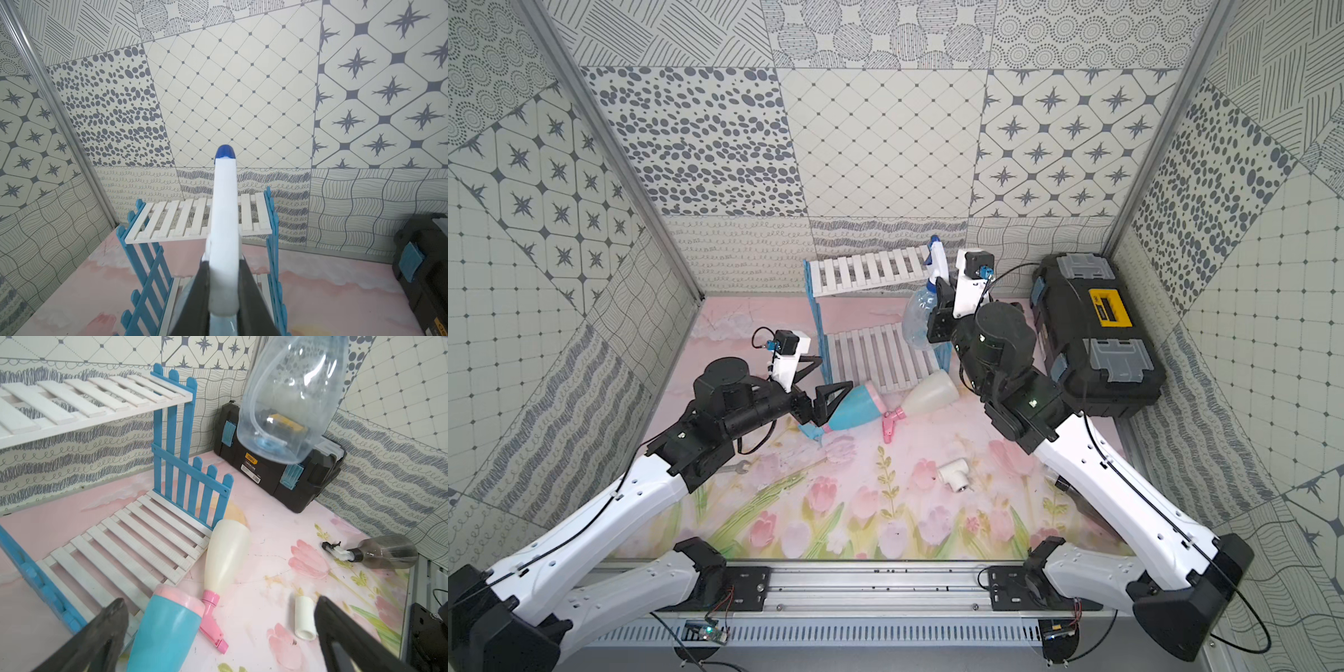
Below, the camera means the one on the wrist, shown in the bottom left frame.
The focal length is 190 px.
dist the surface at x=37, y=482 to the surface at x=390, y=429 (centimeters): 91
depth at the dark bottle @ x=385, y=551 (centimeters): 48
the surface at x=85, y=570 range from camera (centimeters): 34
